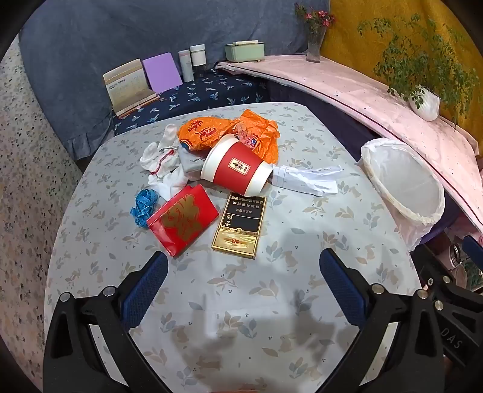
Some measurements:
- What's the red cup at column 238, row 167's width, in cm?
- 8.7 centimeters
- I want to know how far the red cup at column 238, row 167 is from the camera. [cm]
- 25.0 centimeters
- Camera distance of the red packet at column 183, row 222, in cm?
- 23.3 centimeters
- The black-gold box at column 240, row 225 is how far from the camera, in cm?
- 24.5 centimeters
